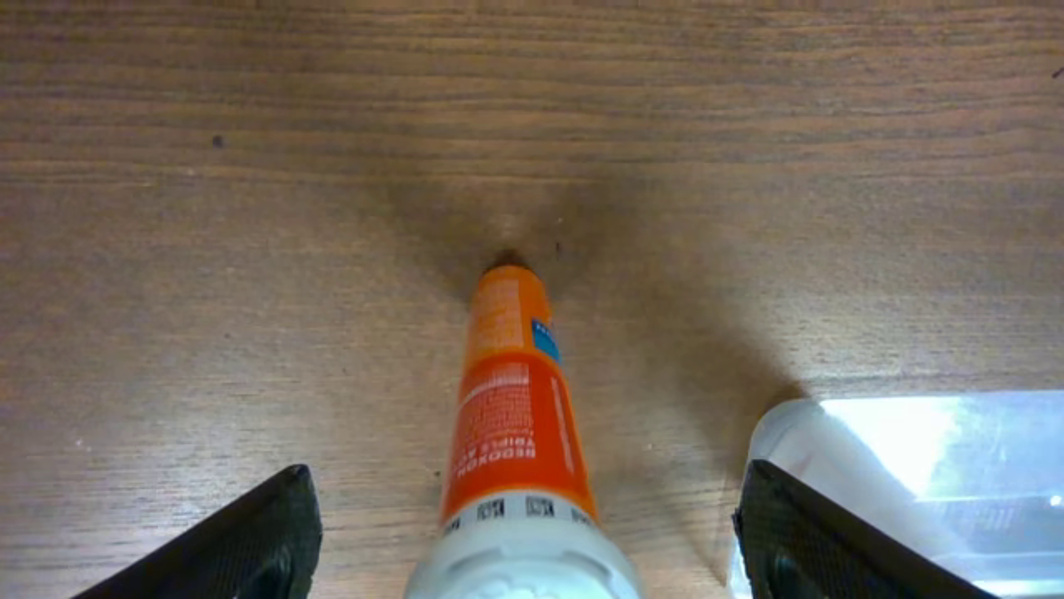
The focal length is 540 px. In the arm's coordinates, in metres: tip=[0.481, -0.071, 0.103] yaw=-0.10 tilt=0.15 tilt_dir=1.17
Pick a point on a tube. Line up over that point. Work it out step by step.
Tube: pixel (517, 415)
Where the gripper would land: (518, 299)
Offset right in the image ≈ -0.002 m
Offset up in the image ≈ 0.010 m (measured parallel to the ground, though from here the point appears below the landing spot)
Image right, in the arm's axes = (cos(yaw), sin(yaw)) = (cos(-0.10), sin(-0.10)) = (0.995, -0.100)
Image up, in the arm's axes = (-sin(yaw), cos(yaw)) = (0.100, 0.995)
Move = offset right × image right + offset up × image up = -0.002 × (0.995, -0.100) + 0.010 × (0.100, 0.995) = (-0.001, 0.010) m
New position = tip + move = (0.481, -0.071) + (-0.001, 0.010) = (0.480, -0.061) m
Distance to move = √((-0.001)² + 0.010²) = 0.010 m
Lined up before the move (within 0.02 m)? 0.010 < 0.02, so yes
